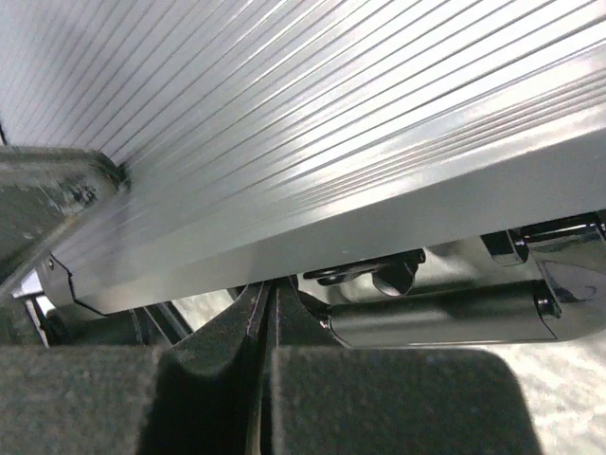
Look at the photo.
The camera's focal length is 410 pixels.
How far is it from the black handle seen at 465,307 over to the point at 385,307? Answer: 3.5 cm
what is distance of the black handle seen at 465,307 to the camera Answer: 16.1 cm
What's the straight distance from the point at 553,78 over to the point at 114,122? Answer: 12.0 cm
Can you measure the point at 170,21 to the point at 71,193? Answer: 6.1 cm
